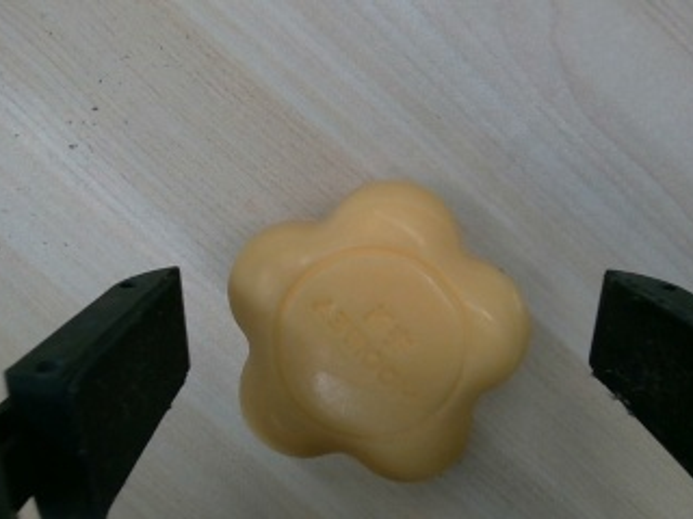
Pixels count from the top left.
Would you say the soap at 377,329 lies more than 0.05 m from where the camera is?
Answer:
yes
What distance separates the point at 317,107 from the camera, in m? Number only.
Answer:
0.126
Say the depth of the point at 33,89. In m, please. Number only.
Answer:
0.130
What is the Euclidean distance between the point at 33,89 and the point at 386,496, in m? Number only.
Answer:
0.151
